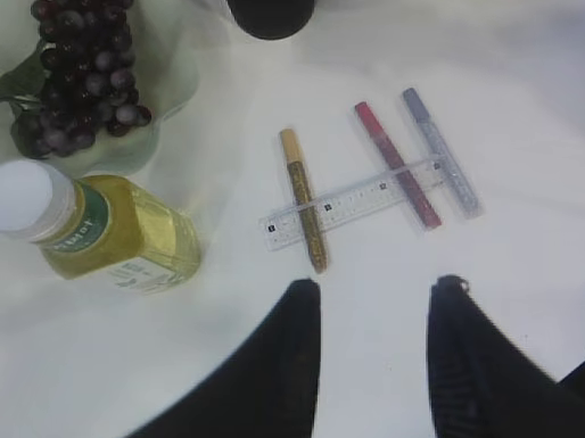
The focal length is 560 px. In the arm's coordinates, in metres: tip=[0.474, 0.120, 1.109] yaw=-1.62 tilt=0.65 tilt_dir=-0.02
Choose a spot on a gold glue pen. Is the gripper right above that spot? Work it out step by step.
Gold glue pen: pixel (291, 149)
Spot straight below the gripper: (377, 327)
Gap right in the picture ≈ -0.076 m
Gap up in the picture ≈ 0.149 m
Picture right, in the arm's axes = (cos(yaw), sin(yaw)) = (cos(-1.62), sin(-1.62)) = (-0.049, -0.999)
Picture up, in the arm's axes = (-sin(yaw), cos(yaw)) = (0.999, -0.049)
Move = gap right × picture right + gap up × picture up = -0.076 × (-0.049, -0.999) + 0.149 × (0.999, -0.049) = (0.153, 0.069) m
Goal = tip + move = (0.474, 0.120) + (0.153, 0.069) = (0.627, 0.189) m
Distance to move = √(0.153² + 0.069²) = 0.168 m
Lined up (within 0.02 m)? 0.168 ≥ 0.02, so no
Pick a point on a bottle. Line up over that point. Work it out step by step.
Bottle: pixel (97, 228)
Spot straight below the gripper: (377, 327)
Gap right in the picture ≈ -0.162 m
Gap up in the picture ≈ 0.053 m
Picture right, in the arm's axes = (cos(yaw), sin(yaw)) = (cos(-1.62), sin(-1.62)) = (-0.049, -0.999)
Picture up, in the arm's axes = (-sin(yaw), cos(yaw)) = (0.999, -0.049)
Move = gap right × picture right + gap up × picture up = -0.162 × (-0.049, -0.999) + 0.053 × (0.999, -0.049) = (0.061, 0.159) m
Goal = tip + move = (0.474, 0.120) + (0.061, 0.159) = (0.535, 0.279) m
Distance to move = √(0.061² + 0.159²) = 0.170 m
Lined up before moving (within 0.02 m)? 0.170 ≥ 0.02, so no
